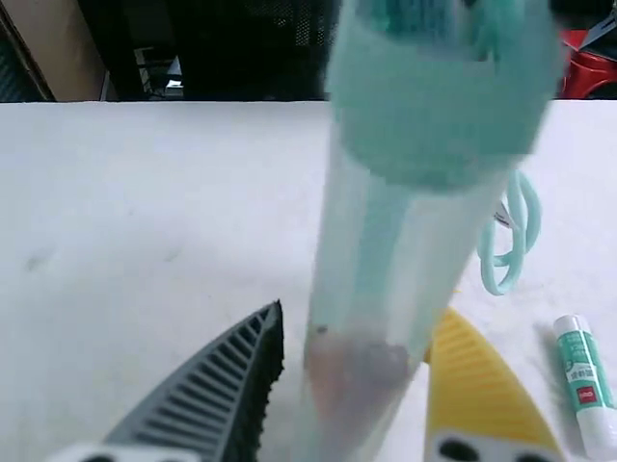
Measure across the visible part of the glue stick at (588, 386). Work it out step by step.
Real size ≈ 2.0 cm
Edge pixels: (569, 392), (606, 381)
Size in the image = √((606 - 569)² + (392 - 381)²) = 39 px
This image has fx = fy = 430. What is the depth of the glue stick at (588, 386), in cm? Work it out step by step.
Depth = focal length × real size / size in the image = 430 × 2.0 / 39 = 22.1 cm
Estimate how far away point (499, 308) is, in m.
0.291
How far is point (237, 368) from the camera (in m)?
0.101
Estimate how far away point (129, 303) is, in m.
0.273
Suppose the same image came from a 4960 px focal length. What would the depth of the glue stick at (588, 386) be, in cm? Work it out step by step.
Depth = focal length × real size / size in the image = 4960 × 2.0 / 39 = 254.4 cm
